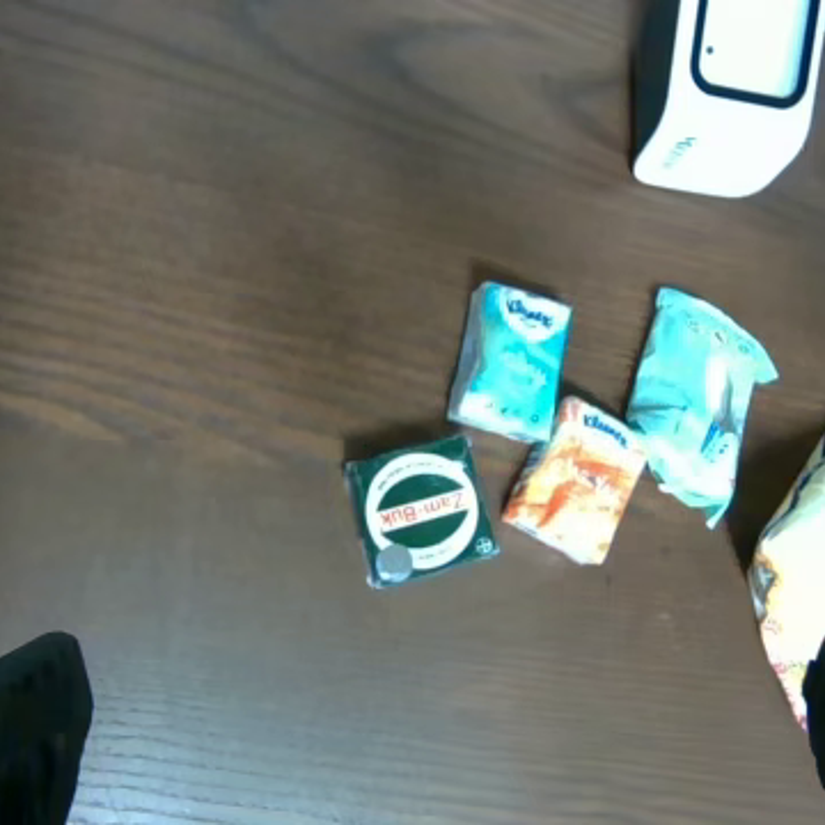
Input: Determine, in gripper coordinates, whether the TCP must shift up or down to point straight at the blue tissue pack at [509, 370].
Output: down
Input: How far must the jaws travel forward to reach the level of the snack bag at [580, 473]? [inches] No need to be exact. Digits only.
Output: 10
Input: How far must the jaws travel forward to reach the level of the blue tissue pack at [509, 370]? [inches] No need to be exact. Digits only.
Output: 11
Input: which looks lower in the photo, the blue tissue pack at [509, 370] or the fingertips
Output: the fingertips
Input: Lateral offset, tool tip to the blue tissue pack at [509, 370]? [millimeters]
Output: right: 34
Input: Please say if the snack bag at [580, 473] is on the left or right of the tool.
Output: right
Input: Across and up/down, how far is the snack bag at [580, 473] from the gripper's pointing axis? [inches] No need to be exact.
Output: right: 3 and down: 5
